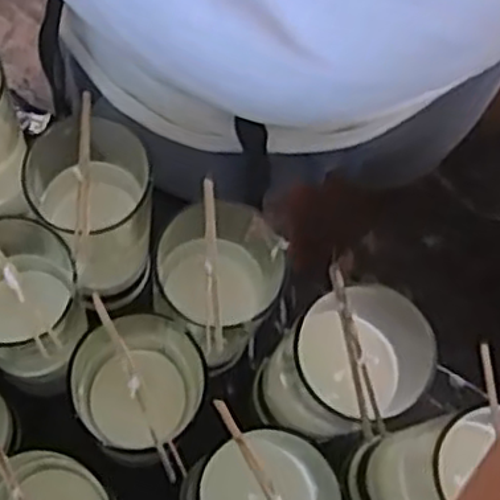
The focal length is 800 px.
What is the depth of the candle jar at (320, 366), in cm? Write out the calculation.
Opposite edges: (259, 366), (436, 364)
Real size: about 9.7 cm
Size in pixels = sqrt((436 - 259)^2 + (366 - 364)^2) = 177 px
Depth = focal length * real size / size in pixels = 800 * 9.7 / 177 = 43.8 cm
